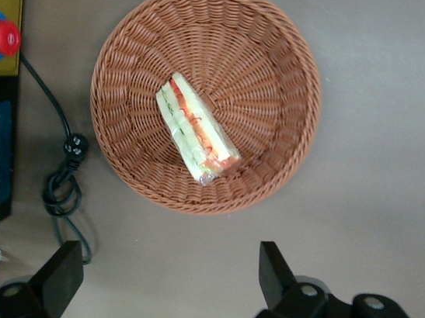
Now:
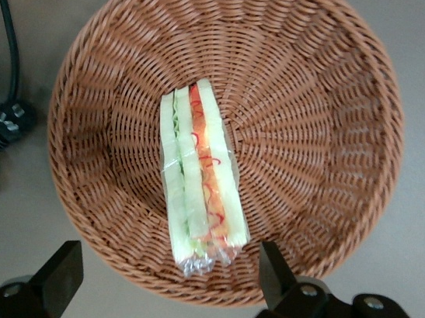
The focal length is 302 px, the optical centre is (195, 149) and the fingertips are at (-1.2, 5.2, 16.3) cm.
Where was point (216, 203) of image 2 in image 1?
[205, 141]
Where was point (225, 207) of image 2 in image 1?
[211, 141]
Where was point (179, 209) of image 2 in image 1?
[187, 153]
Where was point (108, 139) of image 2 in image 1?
[136, 135]
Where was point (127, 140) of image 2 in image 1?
[147, 130]
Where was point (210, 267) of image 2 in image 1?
[214, 176]
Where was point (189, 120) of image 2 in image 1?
[176, 102]
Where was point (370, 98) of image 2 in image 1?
[297, 68]
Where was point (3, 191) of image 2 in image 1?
[88, 194]
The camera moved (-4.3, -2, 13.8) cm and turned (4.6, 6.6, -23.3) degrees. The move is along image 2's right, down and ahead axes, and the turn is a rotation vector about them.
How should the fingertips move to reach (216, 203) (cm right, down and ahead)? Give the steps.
Same point in image 1: (205, 141)
Lens distortion: small
With the camera's turn undone = (205, 141) rotated by (-4.6, -6.6, 23.3) degrees = (169, 162)
Shift in x = 169 - 216 = -47 px
Pixels from centre = 169 - 195 = -26 px
Depth = (focal length * move right - pixels from centre * move ahead) / shift = (302 * (-4.3) - (-26) * 13.8) / (-47) = (-1298.6 - (-358.8)) / (-47) = -939.8 / (-47) = 20.0 cm
Right of the camera = (x - centre x) * depth / focal length = (216 - 195) * 20.0 / 302 = 1.4 cm
Down from the camera = (y - centre y) * depth / focal length = (203 - 149) * 20.0 / 302 = 3.6 cm
From the fingertips = (right, down, depth) - fingertips = (1.4, 3.6, 20.0) - (-1.2, 5.2, 16.3) = (2.6, -1.6, 3.7) cm
Between the fingers? no
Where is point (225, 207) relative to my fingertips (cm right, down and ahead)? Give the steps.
Same point in image 1: (211, 141)
Lens distortion: small
With the camera's turn undone = (211, 141) rotated by (-4.6, -6.6, 23.3) degrees = (174, 165)
Shift in x = 174 - 225 = -51 px
Pixels from centre = 174 - 195 = -21 px
Depth = (focal length * move right - pixels from centre * move ahead) / shift = (302 * (-4.3) - (-21) * 13.8) / (-51) = (-1298.6 - (-289.8)) / (-51) = -1008.8 / (-51) = 19.8 cm
Right of the camera = (x - centre x) * depth / focal length = (225 - 195) * 19.8 / 302 = 2.0 cm
Down from the camera = (y - centre y) * depth / focal length = (207 - 149) * 19.8 / 302 = 3.8 cm
From the fingertips = (right, down, depth) - fingertips = (2.0, 3.8, 19.8) - (-1.2, 5.2, 16.3) = (3.2, -1.4, 3.5) cm
Between the fingers? no
